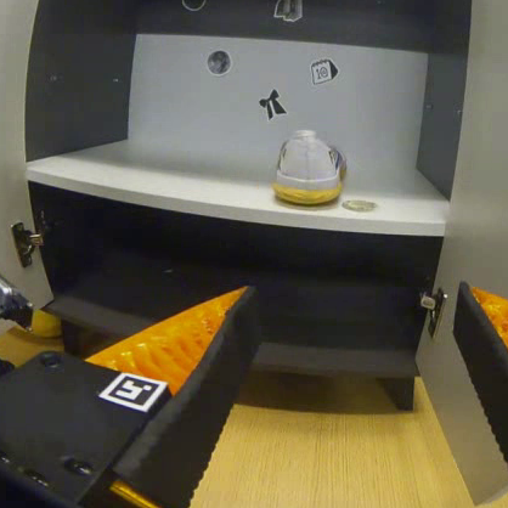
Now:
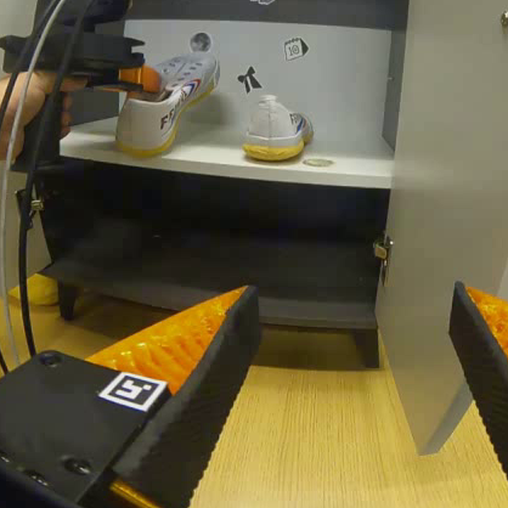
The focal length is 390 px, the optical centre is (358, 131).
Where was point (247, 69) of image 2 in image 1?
[269, 93]
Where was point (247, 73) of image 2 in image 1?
[269, 97]
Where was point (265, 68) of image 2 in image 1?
[290, 92]
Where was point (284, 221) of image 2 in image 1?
[309, 258]
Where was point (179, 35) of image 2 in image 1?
[195, 53]
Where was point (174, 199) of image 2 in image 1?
[188, 232]
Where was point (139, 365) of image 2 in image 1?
on the gripper
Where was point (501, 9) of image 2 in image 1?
out of view
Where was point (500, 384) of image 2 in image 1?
on the gripper
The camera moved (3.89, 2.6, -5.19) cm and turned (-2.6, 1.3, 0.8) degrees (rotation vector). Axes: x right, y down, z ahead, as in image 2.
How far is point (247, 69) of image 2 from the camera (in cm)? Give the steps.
Match in image 1: (269, 93)
Lens distortion: too large to triangulate
Depth ~ 63.0 cm
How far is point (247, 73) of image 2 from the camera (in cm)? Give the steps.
Match in image 1: (269, 97)
Lens distortion: too large to triangulate
Depth ~ 63.1 cm
